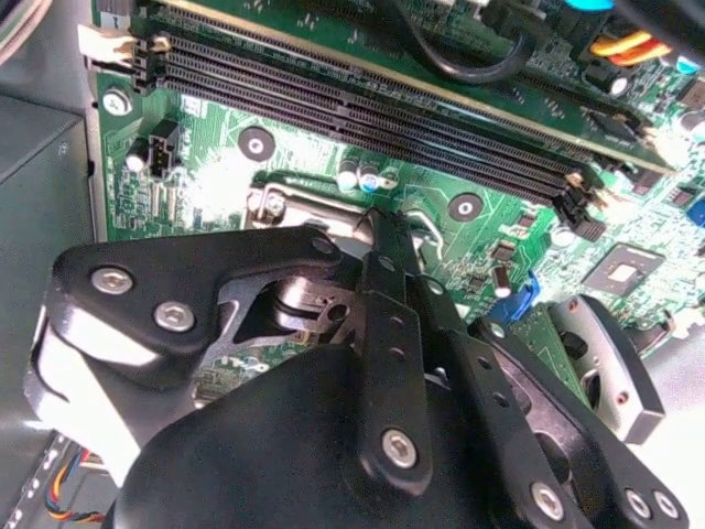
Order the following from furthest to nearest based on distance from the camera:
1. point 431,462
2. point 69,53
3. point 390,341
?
point 69,53 → point 390,341 → point 431,462

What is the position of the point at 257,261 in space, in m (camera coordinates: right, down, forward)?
(-0.020, 0.000, 0.094)

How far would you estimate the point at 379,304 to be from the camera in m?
0.098

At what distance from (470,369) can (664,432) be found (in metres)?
0.162

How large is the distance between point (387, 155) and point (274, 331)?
6.5 cm

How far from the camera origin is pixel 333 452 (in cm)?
6.7

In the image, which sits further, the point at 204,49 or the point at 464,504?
the point at 204,49

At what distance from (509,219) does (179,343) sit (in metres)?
0.126

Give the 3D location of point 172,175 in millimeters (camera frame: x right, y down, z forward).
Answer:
(-62, -30, 151)

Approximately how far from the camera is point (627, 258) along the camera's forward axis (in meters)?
0.165

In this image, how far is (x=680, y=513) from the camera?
0.080m

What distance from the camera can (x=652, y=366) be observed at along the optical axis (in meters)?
0.204

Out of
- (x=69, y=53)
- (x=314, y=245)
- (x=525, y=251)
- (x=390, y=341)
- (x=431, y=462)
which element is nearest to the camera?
(x=431, y=462)

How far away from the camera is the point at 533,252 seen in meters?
0.167

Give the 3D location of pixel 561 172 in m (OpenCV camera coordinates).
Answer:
(0.066, -0.028, 0.137)

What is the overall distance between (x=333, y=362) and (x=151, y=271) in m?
0.038

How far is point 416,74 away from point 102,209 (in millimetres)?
137

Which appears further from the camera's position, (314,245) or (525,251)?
(525,251)

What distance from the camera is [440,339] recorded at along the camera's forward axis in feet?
0.340

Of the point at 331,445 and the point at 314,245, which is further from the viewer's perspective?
the point at 314,245

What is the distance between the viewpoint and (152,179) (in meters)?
0.152

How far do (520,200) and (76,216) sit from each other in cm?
16.2

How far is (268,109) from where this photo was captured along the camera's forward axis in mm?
128
